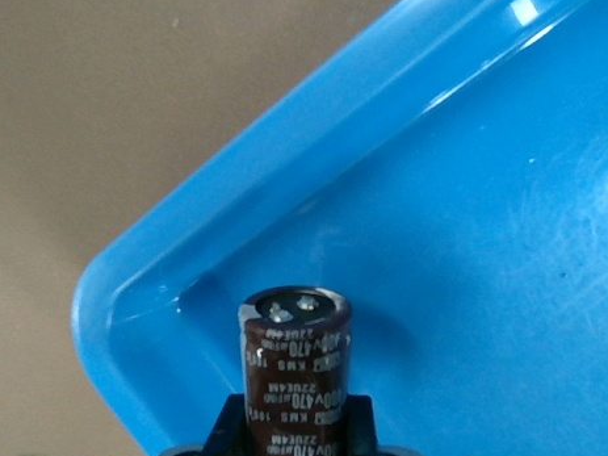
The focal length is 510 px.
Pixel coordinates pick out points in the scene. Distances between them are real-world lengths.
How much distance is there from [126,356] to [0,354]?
0.096m

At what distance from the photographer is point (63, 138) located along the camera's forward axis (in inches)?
7.48

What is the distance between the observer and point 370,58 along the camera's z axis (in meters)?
0.119

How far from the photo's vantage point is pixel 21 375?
0.229 m

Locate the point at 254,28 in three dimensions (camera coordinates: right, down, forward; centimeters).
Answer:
(-1.5, -6.1, 15.8)

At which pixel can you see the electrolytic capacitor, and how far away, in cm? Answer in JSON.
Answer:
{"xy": [296, 404], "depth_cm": 12.9}

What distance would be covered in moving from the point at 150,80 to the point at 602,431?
0.185 metres

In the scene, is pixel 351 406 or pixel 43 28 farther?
pixel 43 28

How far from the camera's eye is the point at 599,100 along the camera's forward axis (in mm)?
131

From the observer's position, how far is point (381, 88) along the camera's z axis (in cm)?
12.1

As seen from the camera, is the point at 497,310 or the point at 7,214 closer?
the point at 497,310

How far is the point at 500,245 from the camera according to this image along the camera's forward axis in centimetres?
14.8

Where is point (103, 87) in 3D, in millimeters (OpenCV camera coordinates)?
(-69, -48, 180)

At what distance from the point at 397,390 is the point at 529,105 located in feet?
0.326

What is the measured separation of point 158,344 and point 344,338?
0.081 m

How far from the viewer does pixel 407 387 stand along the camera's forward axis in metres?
0.168

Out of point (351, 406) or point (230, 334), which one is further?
point (230, 334)

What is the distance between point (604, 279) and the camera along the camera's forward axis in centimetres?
14.1
